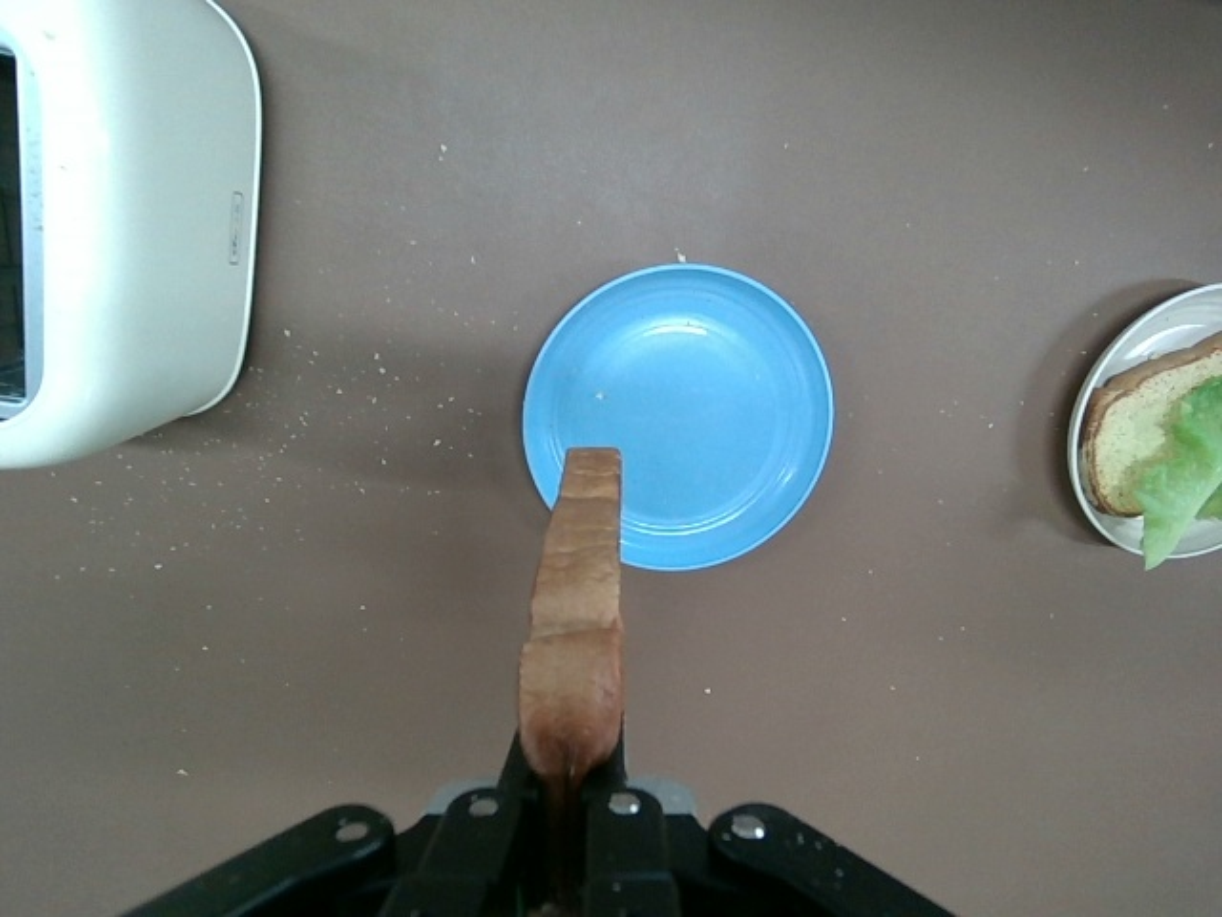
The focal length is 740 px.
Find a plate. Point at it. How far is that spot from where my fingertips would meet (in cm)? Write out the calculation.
Where the fingertips would meet: at (571, 747), depth ≈ 16.4 cm
Plate: at (684, 367), depth ≈ 47.7 cm
Ahead = object depth - fingertip depth = 47.7 - 16.4 = 31.3 cm
Right of the fingertips ≈ 5.3 cm
Down from the fingertips ≈ -12.6 cm
Distance = √(ahead² + right² + down²) = √(31.3² + 5.3² + (-12.6)²) = 34.2 cm
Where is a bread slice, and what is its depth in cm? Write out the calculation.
Pixel: (1131, 405)
Edges: (1090, 498), (1176, 349)
Size in the image = √((1176 - 1090)² + (498 - 349)²) = 172 px
Physical size ≈ 11.7 cm
Distance = focal length × physical size / size in the image = 740 × 11.7 / 172 = 50.3 cm
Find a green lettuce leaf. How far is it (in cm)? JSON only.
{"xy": [1177, 491], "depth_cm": 49.2}
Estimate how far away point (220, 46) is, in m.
0.356
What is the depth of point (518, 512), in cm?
49.8
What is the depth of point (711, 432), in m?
0.491
